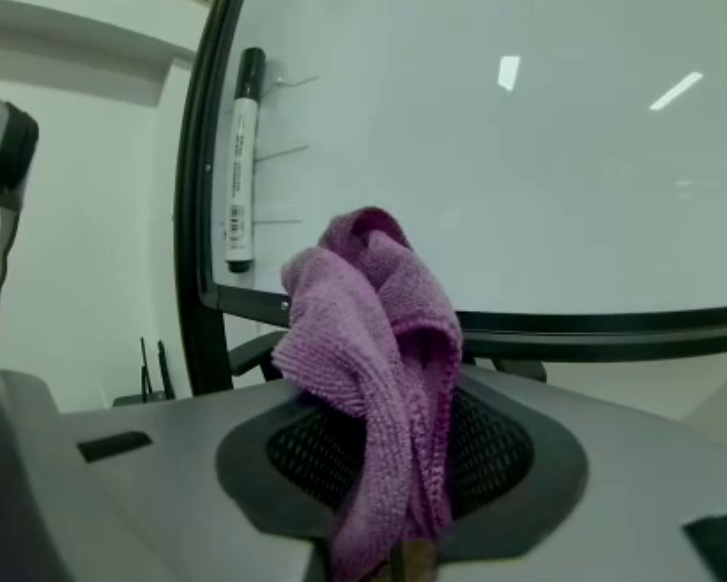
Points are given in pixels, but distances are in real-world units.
* **line length the spot at (519, 133) to the spot at (184, 195):** 22.9 centimeters
* **the spot at (609, 329) z-depth:** 7.8 centimeters
* **the spot at (184, 195) z-depth:** 18.6 centimeters
* **the spot at (340, 20) z-depth:** 10.6 centimeters
* **camera-to-spot at (519, 133) distance:** 7.9 centimeters
* **deeper of the spot at (243, 7) and the spot at (505, 345):** The spot at (243, 7)
* **camera-to-spot at (413, 23) distance:** 8.8 centimeters
* **the spot at (413, 23) → the spot at (340, 20) length:** 5.0 centimeters
